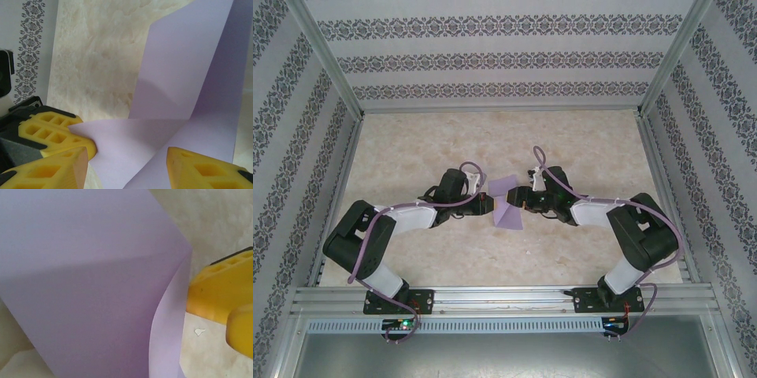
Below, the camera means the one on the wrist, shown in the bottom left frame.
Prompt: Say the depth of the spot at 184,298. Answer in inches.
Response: Around 5.7 in.

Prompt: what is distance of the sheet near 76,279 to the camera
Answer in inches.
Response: It's 5.3 in away.

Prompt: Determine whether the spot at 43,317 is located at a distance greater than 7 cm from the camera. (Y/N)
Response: Y

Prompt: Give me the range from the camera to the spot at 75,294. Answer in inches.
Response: 5.3 in.

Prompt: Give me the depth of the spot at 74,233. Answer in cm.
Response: Looks like 14.1 cm.

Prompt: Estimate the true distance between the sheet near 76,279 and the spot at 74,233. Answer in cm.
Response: About 2.6 cm apart.

